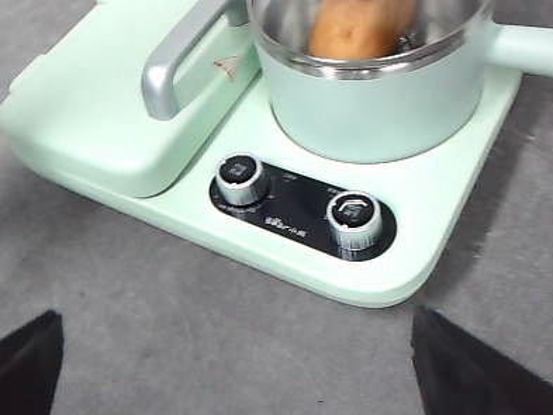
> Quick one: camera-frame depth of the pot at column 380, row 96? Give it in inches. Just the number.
15.1
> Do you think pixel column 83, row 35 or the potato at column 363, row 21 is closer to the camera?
potato at column 363, row 21
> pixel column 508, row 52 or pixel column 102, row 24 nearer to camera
pixel column 508, row 52
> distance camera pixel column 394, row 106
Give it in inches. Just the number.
15.4
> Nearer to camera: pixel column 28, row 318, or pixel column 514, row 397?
pixel column 514, row 397
